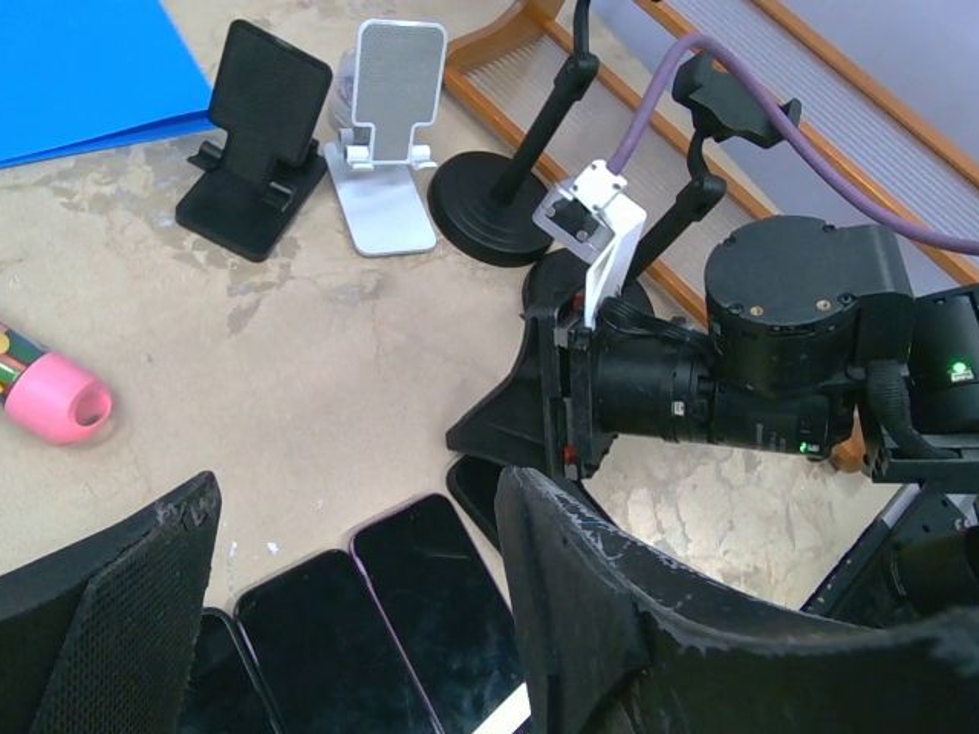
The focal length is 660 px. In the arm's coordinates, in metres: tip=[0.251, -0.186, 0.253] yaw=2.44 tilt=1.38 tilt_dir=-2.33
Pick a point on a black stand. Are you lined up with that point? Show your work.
Black stand: at (240, 205)
Spot straight below the gripper: (264, 645)
Error right in the picture ≈ -0.049 m
Error up in the picture ≈ 0.284 m
Picture right, in the arm's axes = (cos(yaw), sin(yaw)) = (cos(2.44), sin(2.44)) = (-0.764, 0.645)
Picture up, in the arm's axes = (-sin(yaw), cos(yaw)) = (-0.645, -0.764)
Move = error right × picture right + error up × picture up = -0.049 × (-0.764, 0.645) + 0.284 × (-0.645, -0.764) = (-0.146, -0.249) m
New position = tip + move = (0.251, -0.186) + (-0.146, -0.249) = (0.105, -0.435) m
Length of the move = √((-0.146)² + (-0.249)²) = 0.289 m
Lined up (within 0.02 m)? 0.289 ≥ 0.02, so no
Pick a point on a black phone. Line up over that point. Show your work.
Black phone: at (222, 688)
Spot straight below the gripper: (264, 645)
Error right in the picture ≈ -0.017 m
Error up in the picture ≈ -0.021 m
Picture right, in the arm's axes = (cos(yaw), sin(yaw)) = (cos(2.44), sin(2.44)) = (-0.764, 0.645)
Picture up, in the arm's axes = (-sin(yaw), cos(yaw)) = (-0.645, -0.764)
Move = error right × picture right + error up × picture up = -0.017 × (-0.764, 0.645) + (-0.021) × (-0.645, -0.764) = (0.027, 0.005) m
New position = tip + move = (0.251, -0.186) + (0.027, 0.005) = (0.278, -0.181) m
Length of the move = √(0.027² + 0.005²) = 0.027 m
Lined up before moving (within 0.02 m)? 0.027 ≥ 0.02, so no
